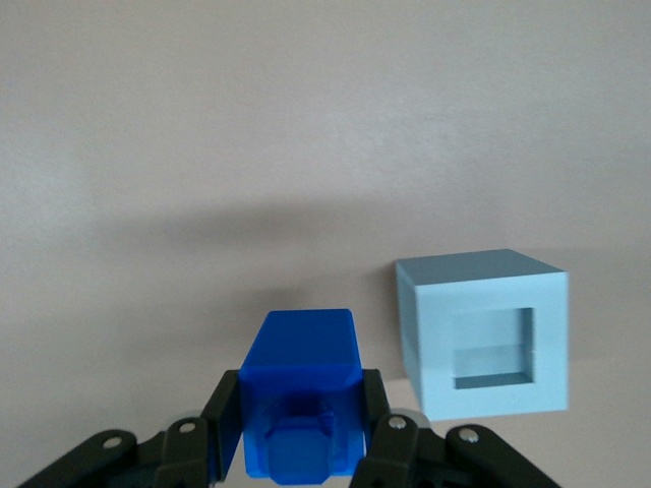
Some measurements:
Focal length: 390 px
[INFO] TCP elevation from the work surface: 16 centimeters
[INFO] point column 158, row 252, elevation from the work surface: 0 centimeters
